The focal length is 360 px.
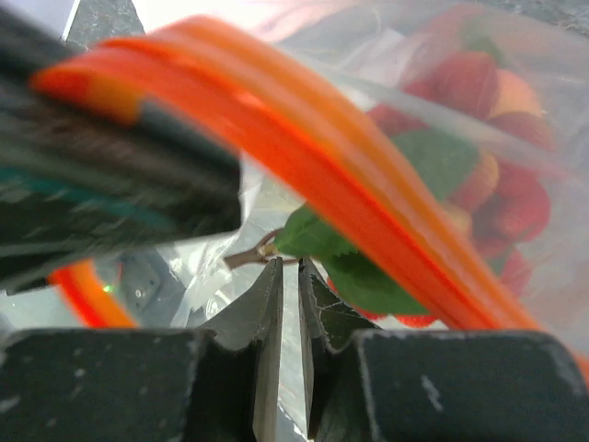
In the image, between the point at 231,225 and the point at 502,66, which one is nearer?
the point at 231,225

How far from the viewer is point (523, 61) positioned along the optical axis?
235 mm

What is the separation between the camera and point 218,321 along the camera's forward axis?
8.3 cm

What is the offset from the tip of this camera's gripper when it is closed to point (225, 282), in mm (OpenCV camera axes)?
(-81, 55, 280)

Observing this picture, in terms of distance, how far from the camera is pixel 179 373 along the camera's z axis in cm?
3.3

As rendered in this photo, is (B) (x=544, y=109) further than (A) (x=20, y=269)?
Yes

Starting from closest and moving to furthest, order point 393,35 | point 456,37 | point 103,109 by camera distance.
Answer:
1. point 103,109
2. point 456,37
3. point 393,35

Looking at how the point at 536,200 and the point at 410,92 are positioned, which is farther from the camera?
the point at 410,92

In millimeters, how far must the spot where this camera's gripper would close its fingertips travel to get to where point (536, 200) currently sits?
184

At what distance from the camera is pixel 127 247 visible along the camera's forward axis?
0.197ft

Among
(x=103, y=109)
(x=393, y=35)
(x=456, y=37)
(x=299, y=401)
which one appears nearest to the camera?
(x=103, y=109)

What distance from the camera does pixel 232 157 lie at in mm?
62

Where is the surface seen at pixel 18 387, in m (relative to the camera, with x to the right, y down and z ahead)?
(-0.024, 0.014, 0.031)

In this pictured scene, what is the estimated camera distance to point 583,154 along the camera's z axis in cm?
22.4

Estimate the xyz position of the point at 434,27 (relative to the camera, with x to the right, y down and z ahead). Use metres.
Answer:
(0.102, -0.142, 0.259)

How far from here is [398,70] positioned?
273mm

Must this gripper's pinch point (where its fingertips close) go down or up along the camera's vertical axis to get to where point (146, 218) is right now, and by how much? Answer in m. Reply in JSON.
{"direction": "up", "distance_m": 0.017}

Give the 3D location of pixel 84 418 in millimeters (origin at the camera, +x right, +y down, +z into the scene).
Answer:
(-18, 16, 30)

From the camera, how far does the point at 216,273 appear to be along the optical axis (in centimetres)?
43.7

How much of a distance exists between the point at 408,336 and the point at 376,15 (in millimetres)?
304

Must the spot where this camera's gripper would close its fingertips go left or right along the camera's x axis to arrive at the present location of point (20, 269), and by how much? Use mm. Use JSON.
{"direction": "left", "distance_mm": 41}

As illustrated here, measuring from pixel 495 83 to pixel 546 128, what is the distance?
0.145 feet

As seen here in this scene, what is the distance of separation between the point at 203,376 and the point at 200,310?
0.415 metres

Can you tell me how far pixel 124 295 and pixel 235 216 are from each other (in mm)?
441

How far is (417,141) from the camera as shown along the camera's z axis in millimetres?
265

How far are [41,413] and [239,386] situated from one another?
0.089ft

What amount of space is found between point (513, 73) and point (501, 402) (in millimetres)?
269
